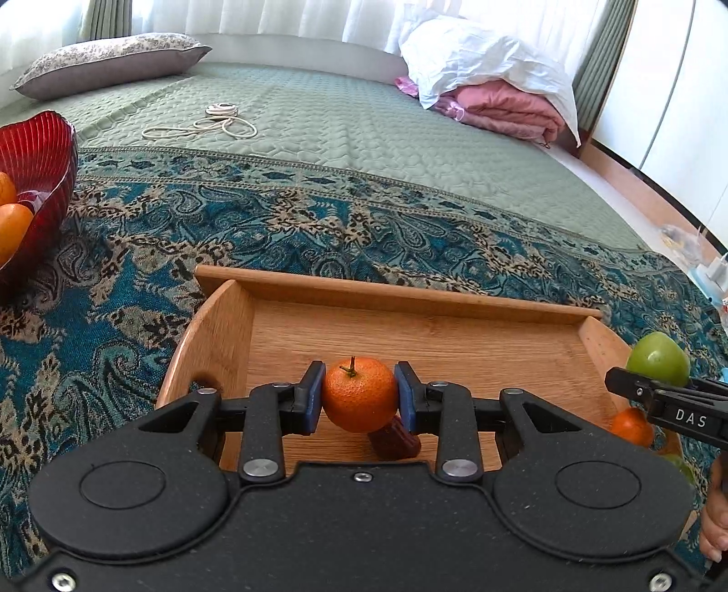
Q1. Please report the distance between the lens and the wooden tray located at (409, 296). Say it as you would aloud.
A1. Two hundred forty-one millimetres

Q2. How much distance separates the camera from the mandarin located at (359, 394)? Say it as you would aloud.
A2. One hundred twenty-four millimetres

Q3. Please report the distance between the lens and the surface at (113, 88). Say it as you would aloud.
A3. Six hundred eighty-two millimetres

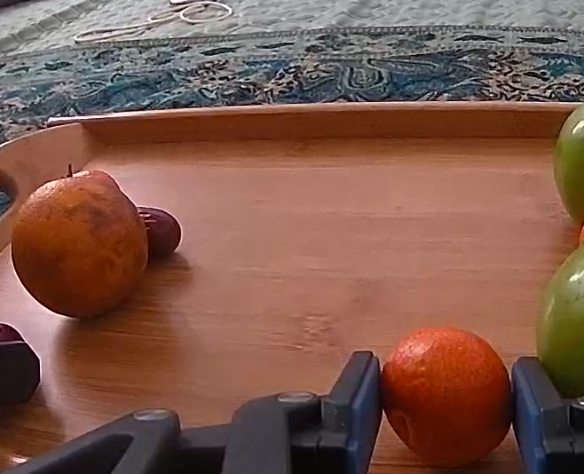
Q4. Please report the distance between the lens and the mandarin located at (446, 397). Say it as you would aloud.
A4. One hundred thirty millimetres

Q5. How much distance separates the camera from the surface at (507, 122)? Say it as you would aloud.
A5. Three hundred twenty-four millimetres

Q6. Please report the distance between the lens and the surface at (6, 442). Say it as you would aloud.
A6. One hundred ninety-seven millimetres

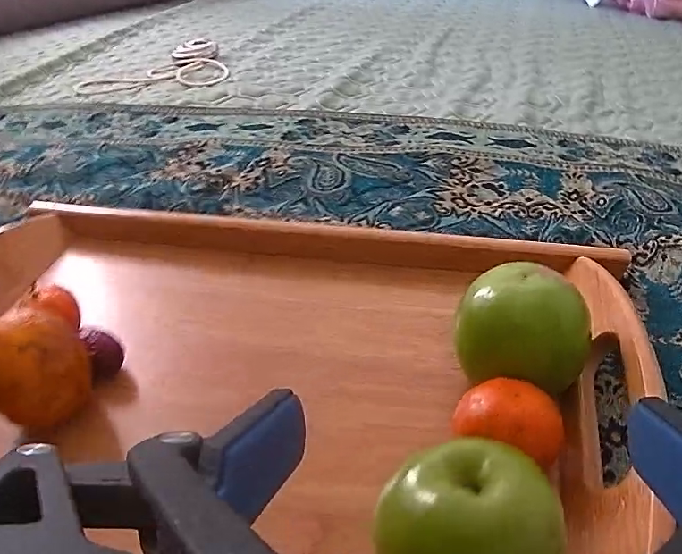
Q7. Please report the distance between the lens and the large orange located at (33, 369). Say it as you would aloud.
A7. Two hundred fifty-one millimetres

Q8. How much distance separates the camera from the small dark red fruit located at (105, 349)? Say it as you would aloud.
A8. Two hundred ninety-six millimetres

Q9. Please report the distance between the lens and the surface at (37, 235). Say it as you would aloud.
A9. Three hundred ninety-three millimetres

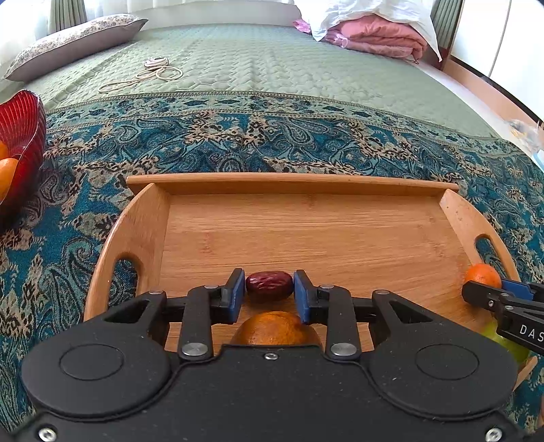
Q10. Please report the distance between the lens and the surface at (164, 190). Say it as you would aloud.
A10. Two hundred thirteen millimetres

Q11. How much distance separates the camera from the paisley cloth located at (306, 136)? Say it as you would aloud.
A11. Three hundred eighteen millimetres

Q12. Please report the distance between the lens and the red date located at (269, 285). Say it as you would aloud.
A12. One hundred forty-five millimetres

